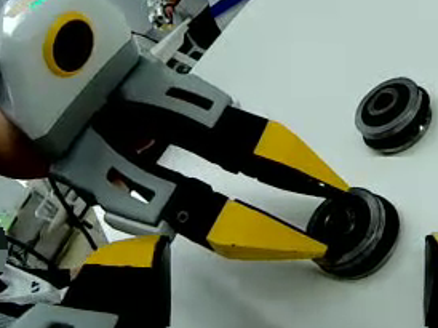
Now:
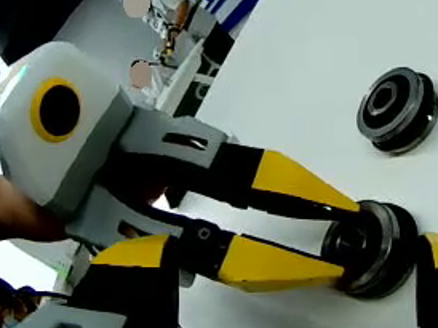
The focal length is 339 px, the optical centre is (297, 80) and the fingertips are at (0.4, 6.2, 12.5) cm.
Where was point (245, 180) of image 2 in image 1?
[247, 145]
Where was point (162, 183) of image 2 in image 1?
[159, 136]
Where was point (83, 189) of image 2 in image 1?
[77, 130]
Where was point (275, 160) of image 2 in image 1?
[278, 132]
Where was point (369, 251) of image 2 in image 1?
[355, 234]
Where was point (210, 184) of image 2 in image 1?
[208, 145]
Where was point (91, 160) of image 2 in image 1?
[91, 102]
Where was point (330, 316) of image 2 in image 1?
[302, 293]
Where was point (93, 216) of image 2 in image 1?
[82, 159]
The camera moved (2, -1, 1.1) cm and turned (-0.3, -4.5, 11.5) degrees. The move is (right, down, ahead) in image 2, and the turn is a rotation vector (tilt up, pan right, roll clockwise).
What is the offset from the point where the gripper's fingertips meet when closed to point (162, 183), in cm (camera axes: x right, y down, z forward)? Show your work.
Match in image 1: (159, 136)
Lens distortion: too large to triangulate
Estimated depth ≈ 17.1 cm
Right of the camera ≈ -7.5 cm
Down from the camera ≈ 5.7 cm
Offset = (right, down, depth) - fingertips = (-7.5, 5.7, 17.1) - (0.4, 6.2, 12.5) = (-7.9, -0.5, 4.6) cm
Between the fingers? no
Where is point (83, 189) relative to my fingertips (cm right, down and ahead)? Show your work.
Match in image 1: (77, 130)
Lens distortion: too large to triangulate
Estimated depth ≈ 13.7 cm
Right of the camera ≈ -10.5 cm
Down from the camera ≈ 5.4 cm
Offset = (right, down, depth) - fingertips = (-10.5, 5.4, 13.7) - (0.4, 6.2, 12.5) = (-10.9, -0.8, 1.2) cm
Between the fingers? no
